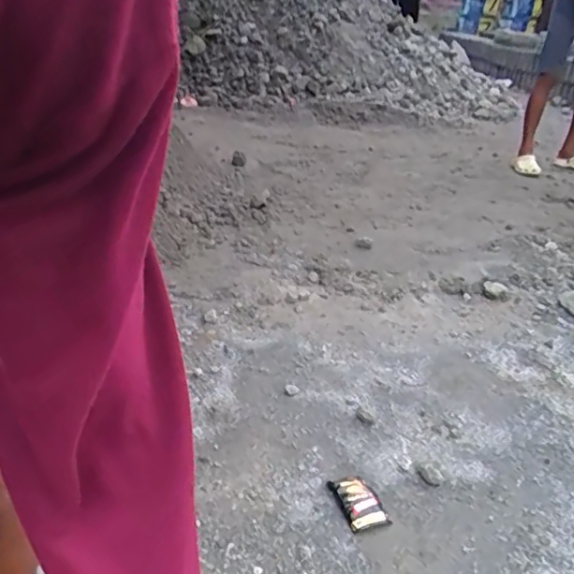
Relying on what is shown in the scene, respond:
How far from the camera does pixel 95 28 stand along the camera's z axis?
157 mm

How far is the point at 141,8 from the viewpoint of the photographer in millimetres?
167

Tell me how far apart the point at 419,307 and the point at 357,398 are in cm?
59.0

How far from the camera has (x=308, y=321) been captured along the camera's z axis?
1.655 m

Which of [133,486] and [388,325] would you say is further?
[388,325]

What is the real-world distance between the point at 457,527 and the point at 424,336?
2.192 ft

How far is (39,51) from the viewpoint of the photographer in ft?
0.504

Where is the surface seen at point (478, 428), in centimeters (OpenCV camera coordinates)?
(43.1, 31.9, 126.5)

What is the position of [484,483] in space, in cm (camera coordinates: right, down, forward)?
(39.4, 39.3, 112.0)

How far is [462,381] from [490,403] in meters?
0.096

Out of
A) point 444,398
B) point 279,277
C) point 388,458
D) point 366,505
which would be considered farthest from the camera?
point 279,277

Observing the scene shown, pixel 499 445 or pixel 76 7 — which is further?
pixel 499 445

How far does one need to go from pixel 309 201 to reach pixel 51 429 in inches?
94.47

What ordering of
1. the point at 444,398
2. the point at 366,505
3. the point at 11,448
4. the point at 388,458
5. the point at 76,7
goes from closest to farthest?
1. the point at 76,7
2. the point at 11,448
3. the point at 366,505
4. the point at 388,458
5. the point at 444,398

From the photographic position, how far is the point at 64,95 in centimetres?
16.4

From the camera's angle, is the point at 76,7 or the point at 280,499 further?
the point at 280,499

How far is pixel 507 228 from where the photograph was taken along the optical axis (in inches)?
97.52

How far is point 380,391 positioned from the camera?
1.360 m

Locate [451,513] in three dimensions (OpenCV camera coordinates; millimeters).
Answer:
(307, 423, 1044)

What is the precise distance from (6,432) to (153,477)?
78 mm

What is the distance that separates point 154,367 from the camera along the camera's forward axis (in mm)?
290

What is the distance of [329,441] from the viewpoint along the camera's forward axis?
1.183m

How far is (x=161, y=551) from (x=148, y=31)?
25.6 centimetres
